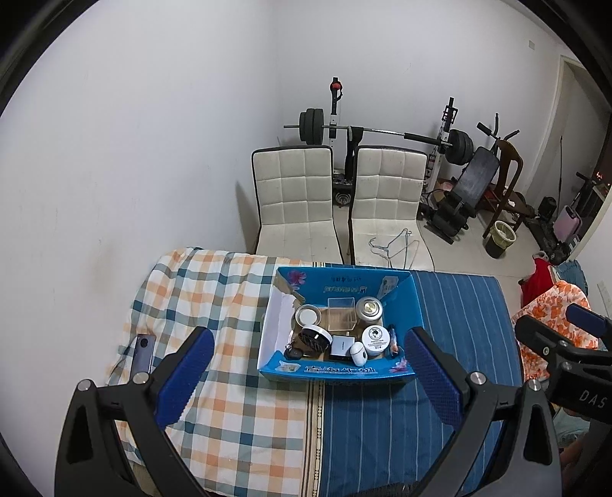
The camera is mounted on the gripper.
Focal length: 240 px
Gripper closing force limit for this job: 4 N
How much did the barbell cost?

Can't tell from the photo

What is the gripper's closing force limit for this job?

The closing force limit is 4 N.

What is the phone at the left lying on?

The checked cloth

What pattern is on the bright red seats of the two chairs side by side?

Those chairs are white, not red

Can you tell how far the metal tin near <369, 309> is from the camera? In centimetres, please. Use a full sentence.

In this image, the depth of the metal tin near <369, 309> is roughly 54 centimeters.

